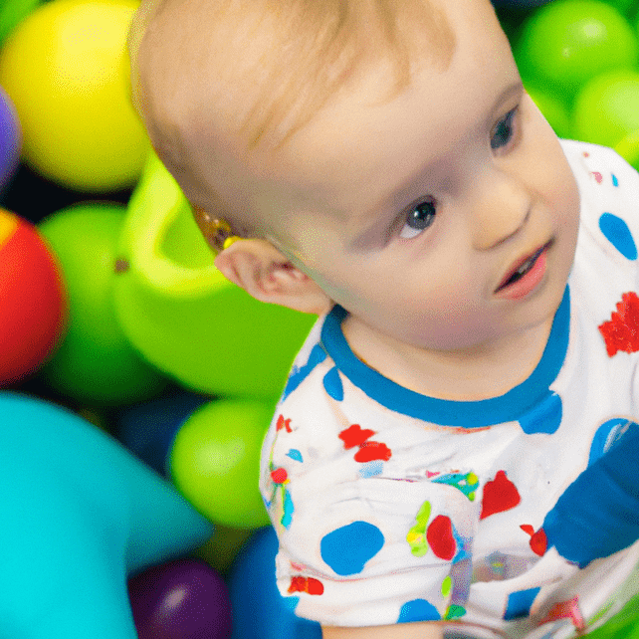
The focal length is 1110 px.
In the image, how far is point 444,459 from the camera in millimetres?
635

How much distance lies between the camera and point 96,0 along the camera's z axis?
100 cm

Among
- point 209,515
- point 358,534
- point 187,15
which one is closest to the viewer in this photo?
point 187,15

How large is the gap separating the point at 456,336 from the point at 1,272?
0.44 meters

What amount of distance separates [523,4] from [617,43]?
112 mm

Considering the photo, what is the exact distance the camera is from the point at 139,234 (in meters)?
0.89

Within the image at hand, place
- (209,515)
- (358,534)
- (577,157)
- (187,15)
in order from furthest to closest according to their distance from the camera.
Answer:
(209,515)
(577,157)
(358,534)
(187,15)

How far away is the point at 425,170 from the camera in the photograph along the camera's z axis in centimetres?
50

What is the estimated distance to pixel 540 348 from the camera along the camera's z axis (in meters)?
0.66

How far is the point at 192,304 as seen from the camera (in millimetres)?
839

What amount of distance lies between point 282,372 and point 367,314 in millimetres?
341

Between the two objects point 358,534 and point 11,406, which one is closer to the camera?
point 358,534

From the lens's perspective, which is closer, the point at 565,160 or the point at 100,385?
the point at 565,160

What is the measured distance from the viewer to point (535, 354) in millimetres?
654

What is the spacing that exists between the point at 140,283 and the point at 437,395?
31cm

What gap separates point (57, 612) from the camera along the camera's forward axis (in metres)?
0.72

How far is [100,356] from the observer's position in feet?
3.26

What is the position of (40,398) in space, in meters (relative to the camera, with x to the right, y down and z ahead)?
(-0.25, 0.07, 1.02)

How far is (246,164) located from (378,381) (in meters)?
0.17

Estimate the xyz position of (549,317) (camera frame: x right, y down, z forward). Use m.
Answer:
(0.12, 0.00, 0.59)

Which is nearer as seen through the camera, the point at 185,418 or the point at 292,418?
the point at 292,418

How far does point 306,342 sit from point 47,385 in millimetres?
430

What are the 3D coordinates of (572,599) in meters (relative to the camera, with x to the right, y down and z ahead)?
(0.17, 0.18, 0.71)
